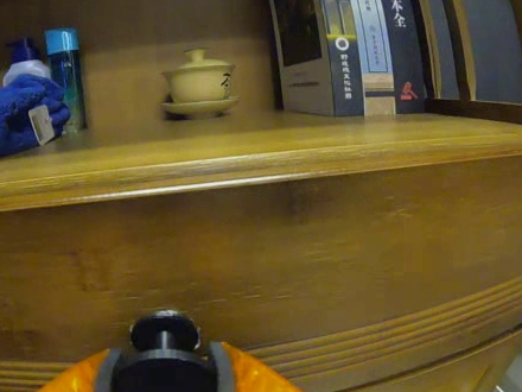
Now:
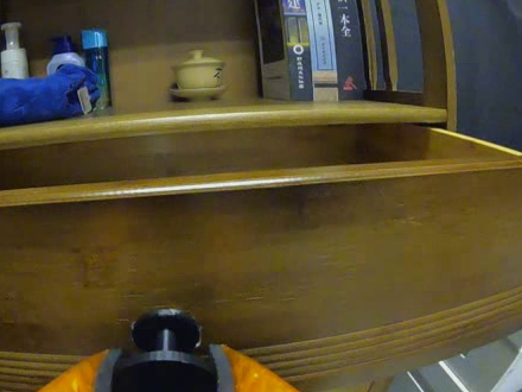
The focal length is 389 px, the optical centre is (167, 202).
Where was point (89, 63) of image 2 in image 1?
[56, 72]
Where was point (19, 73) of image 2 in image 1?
out of view
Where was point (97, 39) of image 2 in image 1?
[65, 41]
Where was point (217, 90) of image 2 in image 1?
[225, 103]
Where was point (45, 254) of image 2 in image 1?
moved
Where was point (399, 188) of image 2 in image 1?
moved
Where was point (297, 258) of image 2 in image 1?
moved
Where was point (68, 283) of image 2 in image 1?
moved
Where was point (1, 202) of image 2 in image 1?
moved
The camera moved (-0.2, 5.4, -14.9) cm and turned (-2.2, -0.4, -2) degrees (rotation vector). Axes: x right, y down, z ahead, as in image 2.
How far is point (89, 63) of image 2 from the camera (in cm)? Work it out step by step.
Same point in image 1: (56, 72)
Lens distortion: too large to triangulate
Estimated depth ≈ 58.6 cm
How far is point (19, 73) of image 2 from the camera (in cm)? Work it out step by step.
Same point in image 1: out of view, so can't triangulate
Estimated depth ≈ 59.2 cm
